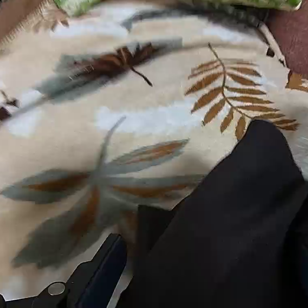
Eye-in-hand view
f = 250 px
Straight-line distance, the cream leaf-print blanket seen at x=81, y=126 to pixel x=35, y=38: 21.0 centimeters.
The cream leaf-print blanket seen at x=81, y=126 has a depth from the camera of 22.9 centimeters.
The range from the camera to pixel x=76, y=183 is 19.1 centimeters.
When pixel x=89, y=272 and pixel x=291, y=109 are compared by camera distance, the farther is pixel x=291, y=109.
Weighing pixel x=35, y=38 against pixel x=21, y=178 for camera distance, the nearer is pixel x=21, y=178.
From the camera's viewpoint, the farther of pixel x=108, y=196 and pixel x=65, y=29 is pixel x=65, y=29.
